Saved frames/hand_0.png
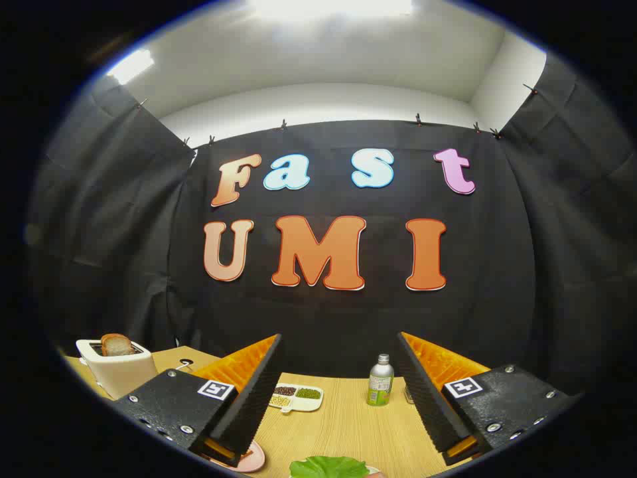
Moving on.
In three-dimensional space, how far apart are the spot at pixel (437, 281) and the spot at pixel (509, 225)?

~0.485 m.

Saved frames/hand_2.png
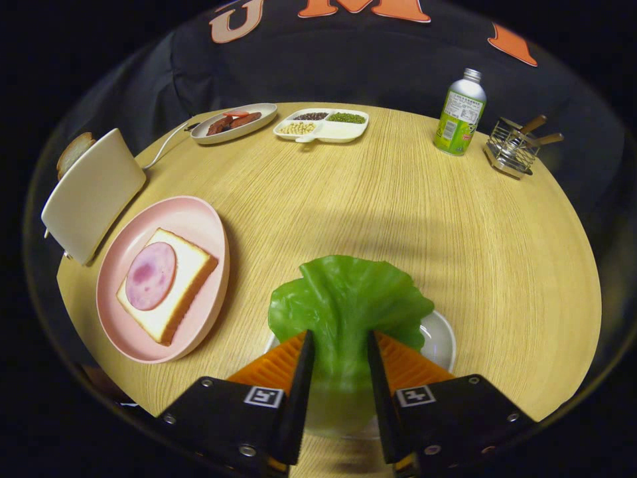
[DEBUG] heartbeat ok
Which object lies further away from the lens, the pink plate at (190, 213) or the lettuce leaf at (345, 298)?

The pink plate.

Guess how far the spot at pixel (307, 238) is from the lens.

~0.212 m.

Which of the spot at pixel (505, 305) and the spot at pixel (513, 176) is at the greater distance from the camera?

The spot at pixel (513, 176).

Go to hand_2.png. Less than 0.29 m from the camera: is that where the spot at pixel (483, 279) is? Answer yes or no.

Yes.

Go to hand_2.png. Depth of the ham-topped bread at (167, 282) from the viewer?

~0.170 m.

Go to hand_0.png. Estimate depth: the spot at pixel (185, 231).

~1.097 m.

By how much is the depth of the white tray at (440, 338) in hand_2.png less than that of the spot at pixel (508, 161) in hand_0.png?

0.651 m.

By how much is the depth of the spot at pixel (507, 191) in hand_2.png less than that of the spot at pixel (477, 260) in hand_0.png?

0.468 m.

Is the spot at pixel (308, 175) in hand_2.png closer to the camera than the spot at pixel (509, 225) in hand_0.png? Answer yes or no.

Yes.

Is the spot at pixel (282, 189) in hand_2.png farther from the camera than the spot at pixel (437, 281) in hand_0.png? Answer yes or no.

No.

